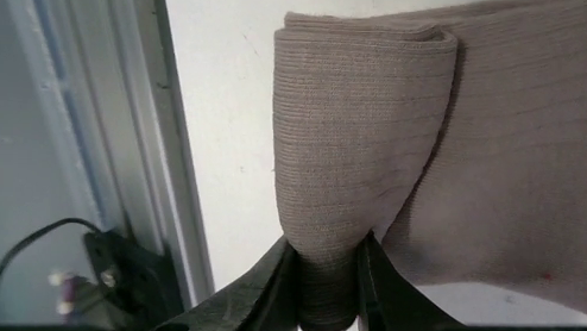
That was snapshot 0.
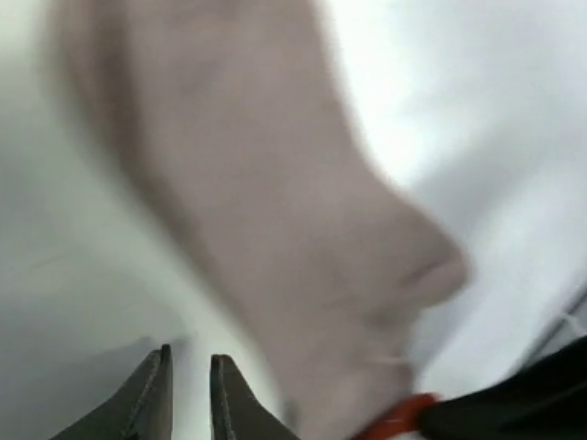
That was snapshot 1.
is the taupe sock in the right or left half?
left

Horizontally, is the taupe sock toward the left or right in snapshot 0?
right

